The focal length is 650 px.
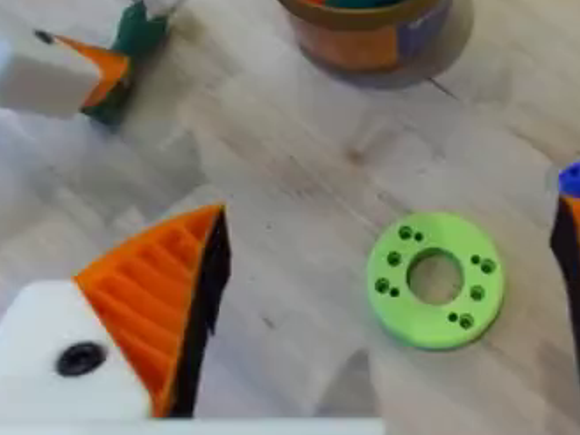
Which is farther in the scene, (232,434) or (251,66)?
(251,66)

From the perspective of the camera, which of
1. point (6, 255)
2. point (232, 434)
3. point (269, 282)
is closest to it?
point (232, 434)

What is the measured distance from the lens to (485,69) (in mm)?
477

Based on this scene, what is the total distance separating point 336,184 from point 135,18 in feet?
0.67

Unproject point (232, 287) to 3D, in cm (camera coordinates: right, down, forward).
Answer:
(-3.8, 4.8, 46.0)

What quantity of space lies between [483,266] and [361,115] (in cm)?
14.8

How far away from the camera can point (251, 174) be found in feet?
1.59

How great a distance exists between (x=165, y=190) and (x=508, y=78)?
0.27 meters

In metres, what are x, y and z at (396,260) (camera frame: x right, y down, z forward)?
(0.072, 0.029, 0.433)

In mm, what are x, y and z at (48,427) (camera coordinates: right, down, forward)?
(-37, 32, 109)

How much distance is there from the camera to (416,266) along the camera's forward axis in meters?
0.43

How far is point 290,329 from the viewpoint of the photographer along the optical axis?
0.44 meters

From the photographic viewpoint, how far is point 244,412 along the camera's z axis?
43.2 centimetres

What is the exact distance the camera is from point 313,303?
446mm

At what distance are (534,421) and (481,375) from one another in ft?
0.14

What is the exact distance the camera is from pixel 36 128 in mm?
531

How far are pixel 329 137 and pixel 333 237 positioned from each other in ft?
0.26

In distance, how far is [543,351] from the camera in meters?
0.41

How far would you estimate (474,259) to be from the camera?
16.51 inches

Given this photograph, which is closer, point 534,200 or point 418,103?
point 534,200

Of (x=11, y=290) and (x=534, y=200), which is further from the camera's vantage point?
(x=11, y=290)

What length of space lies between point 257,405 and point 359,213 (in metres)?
0.14

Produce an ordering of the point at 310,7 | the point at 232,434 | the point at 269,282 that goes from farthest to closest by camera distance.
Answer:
the point at 269,282, the point at 310,7, the point at 232,434
